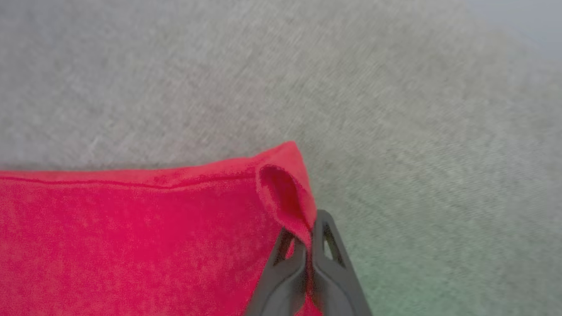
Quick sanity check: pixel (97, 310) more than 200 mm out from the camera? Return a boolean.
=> False
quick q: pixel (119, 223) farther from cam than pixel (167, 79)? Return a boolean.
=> False
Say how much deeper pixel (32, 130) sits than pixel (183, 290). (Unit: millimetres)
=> 29 mm
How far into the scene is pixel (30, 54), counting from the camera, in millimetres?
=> 157 mm
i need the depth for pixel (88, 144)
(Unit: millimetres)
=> 138 mm
